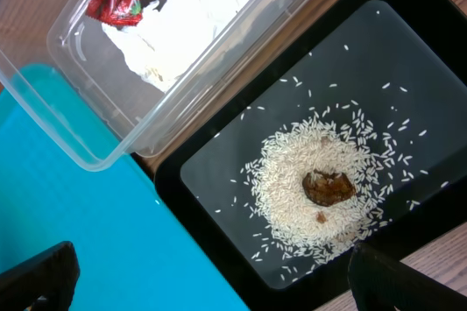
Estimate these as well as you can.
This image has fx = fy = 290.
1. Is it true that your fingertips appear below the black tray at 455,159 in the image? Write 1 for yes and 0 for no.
1
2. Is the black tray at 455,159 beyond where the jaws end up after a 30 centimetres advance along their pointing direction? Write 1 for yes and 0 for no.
0
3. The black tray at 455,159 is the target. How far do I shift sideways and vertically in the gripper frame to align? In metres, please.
0.204 metres to the right and 0.031 metres down
